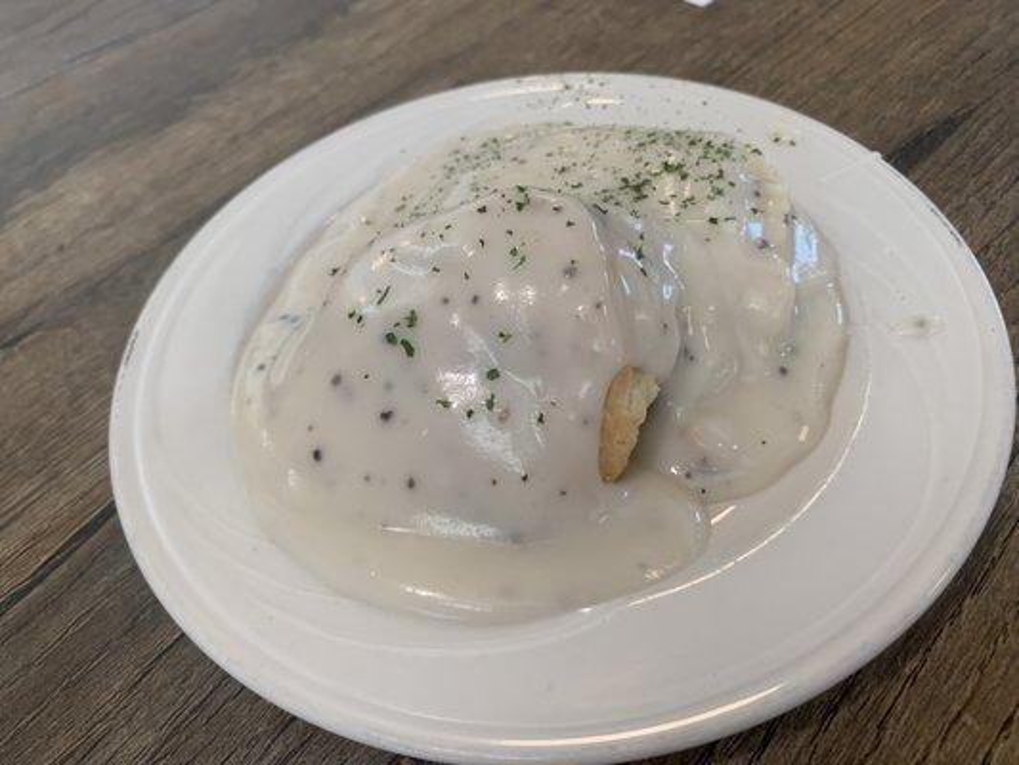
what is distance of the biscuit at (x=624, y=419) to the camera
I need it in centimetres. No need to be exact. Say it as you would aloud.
Thirty-five centimetres
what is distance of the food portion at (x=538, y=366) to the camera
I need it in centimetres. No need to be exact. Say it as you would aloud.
Thirty-six centimetres
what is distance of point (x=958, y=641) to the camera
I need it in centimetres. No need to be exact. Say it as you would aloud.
Thirty-four centimetres
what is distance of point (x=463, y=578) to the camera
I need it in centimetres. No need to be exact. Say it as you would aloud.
Thirty-four centimetres
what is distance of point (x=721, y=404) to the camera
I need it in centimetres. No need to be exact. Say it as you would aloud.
Thirty-seven centimetres
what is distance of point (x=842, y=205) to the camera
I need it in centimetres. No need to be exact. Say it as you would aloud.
Forty-one centimetres
